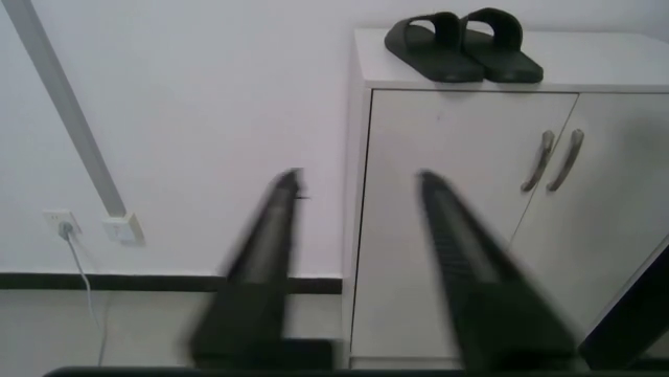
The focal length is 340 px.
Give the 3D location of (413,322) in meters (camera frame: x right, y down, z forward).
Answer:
(0.142, 0.221, 0.580)

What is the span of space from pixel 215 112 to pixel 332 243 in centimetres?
37.4

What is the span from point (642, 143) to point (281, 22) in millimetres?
490

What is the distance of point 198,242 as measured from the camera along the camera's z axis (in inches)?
30.20

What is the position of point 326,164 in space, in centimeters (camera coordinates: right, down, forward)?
(-0.8, -5.3, 64.7)

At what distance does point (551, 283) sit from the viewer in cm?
51.8

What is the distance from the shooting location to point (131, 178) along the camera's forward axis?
2.171 ft

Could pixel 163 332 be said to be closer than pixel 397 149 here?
No

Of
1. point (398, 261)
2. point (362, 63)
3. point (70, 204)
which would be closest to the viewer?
point (362, 63)

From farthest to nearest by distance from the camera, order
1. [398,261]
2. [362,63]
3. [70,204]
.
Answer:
[70,204]
[398,261]
[362,63]

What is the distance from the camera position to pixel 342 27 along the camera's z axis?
51.8 cm

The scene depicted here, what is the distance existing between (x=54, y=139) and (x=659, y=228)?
973 mm

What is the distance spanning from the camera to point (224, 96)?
1.878 ft

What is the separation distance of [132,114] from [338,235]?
0.460 m

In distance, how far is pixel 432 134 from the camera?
354mm

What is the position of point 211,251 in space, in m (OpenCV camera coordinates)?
(-0.275, 0.135, 0.784)

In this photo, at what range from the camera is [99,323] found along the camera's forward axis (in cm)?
79.1

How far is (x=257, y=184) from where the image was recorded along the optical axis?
2.217 feet

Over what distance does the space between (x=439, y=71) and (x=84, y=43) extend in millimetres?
538

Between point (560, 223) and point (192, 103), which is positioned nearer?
point (560, 223)

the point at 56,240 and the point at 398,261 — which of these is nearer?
the point at 398,261

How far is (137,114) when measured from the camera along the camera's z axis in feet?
1.926

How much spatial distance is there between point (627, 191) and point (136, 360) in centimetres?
92.7
